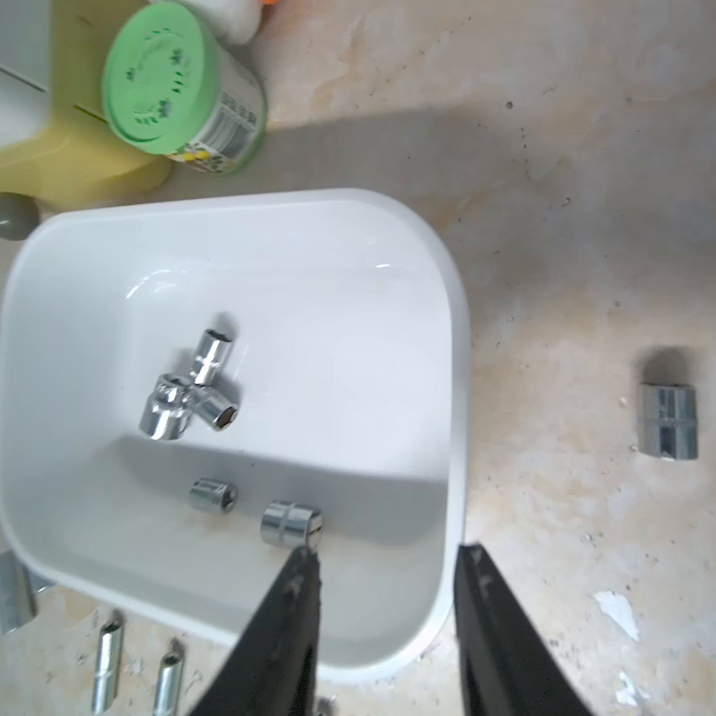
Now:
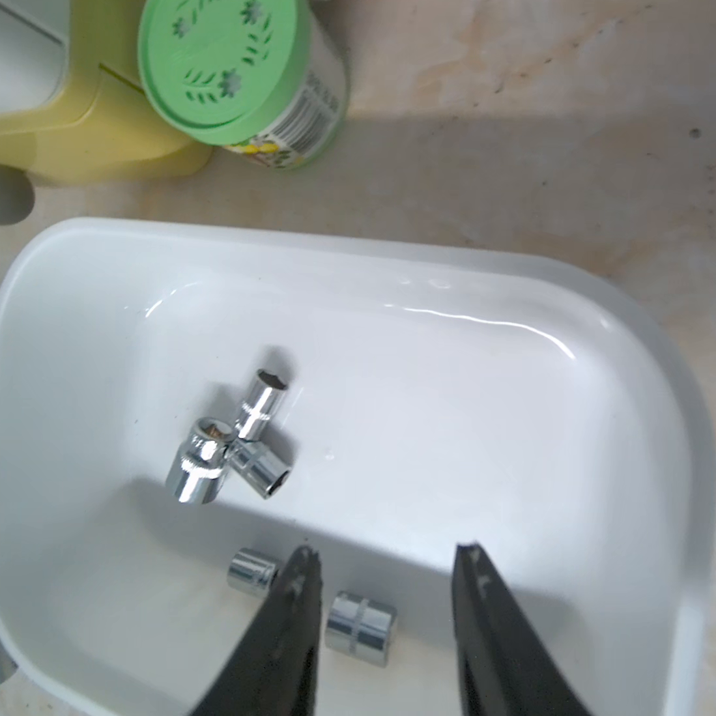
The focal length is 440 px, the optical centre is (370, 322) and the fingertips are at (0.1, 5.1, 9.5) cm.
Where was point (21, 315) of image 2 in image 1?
[25, 299]
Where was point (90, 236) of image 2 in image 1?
[74, 225]
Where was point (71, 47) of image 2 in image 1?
[52, 94]
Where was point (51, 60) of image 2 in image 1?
[38, 104]
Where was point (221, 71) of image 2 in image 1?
[159, 101]
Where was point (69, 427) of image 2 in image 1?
[65, 386]
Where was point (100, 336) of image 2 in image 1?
[89, 316]
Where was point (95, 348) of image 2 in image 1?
[85, 325]
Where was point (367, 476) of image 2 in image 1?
[295, 405]
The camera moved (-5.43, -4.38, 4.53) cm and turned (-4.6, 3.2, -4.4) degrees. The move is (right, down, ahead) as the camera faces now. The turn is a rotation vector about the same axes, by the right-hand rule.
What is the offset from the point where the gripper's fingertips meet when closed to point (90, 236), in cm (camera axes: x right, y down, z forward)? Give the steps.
Match in image 1: (74, 225)
Lens distortion: small
With the camera's turn undone = (74, 225) rotated by (4.6, -3.2, 4.4) degrees = (39, 157)
Shift in y = 157 - 236 = -79 px
Pixels from centre = 157 - 322 = -165 px
Depth = (focal length * move down - pixels from centre * move ahead) / shift = (440 * (-4.38) - (-165) * 4.53) / (-79) = (-1927.2 - (-747.45)) / (-79) = -1179.75 / (-79) = 14.9 cm
Right of the camera ~ -9.6 cm
Down from the camera ~ -2.7 cm
Offset = (right, down, depth) - fingertips = (-9.6, -2.7, 14.9) - (0.1, 5.1, 9.5) = (-9.7, -7.8, 5.4) cm
Between the fingers? no
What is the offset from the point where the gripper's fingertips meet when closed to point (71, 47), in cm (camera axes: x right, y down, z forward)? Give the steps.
Match in image 1: (52, 94)
Lens distortion: small
With the camera's turn undone = (52, 94) rotated by (4.6, -3.2, 4.4) degrees = (17, 8)
Shift in x = 17 - 71 = -54 px
Pixels from centre = 17 - 370 = -353 px
Depth = (focal length * move right - pixels from centre * move ahead) / shift = (440 * (-5.43) - (-353) * 4.53) / (-54) = (-2389.2 - (-1599.09)) / (-54) = -790.11 / (-54) = 14.6 cm
Right of the camera ~ -10.0 cm
Down from the camera ~ -8.6 cm
Offset = (right, down, depth) - fingertips = (-10.0, -8.6, 14.6) - (0.1, 5.1, 9.5) = (-10.1, -13.7, 5.1) cm
Between the fingers? no
